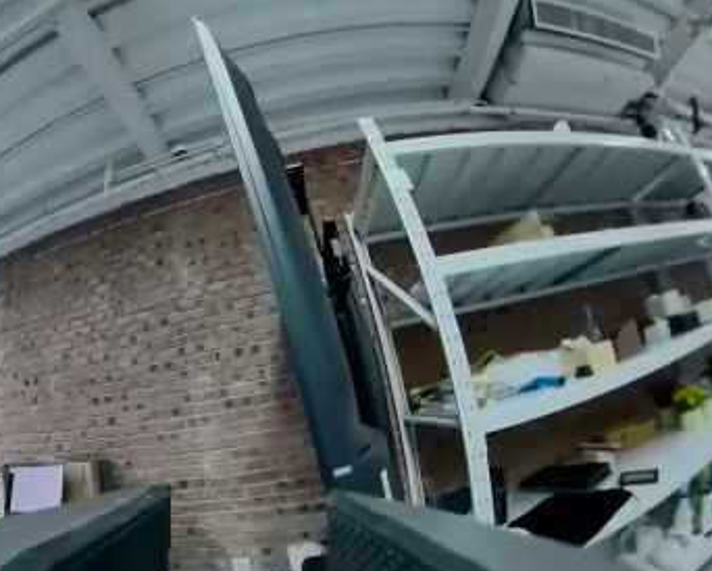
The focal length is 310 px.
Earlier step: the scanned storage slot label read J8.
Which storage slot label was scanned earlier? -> Slot J8
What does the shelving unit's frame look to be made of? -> Painted metal
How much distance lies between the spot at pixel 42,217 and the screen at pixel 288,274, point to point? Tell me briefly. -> 230 centimetres or so.
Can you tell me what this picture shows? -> A tilted wide-angle view of a room with a large thin dark panel seen edge-on, a brick wall behind it, and white shelves of assorted items on the right.
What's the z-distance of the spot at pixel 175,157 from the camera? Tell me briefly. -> 163 centimetres from the camera.
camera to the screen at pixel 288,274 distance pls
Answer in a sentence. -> The camera is 23 centimetres from the screen at pixel 288,274.
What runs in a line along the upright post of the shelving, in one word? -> Holes
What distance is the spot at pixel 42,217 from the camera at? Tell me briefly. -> Roughly 139 centimetres.
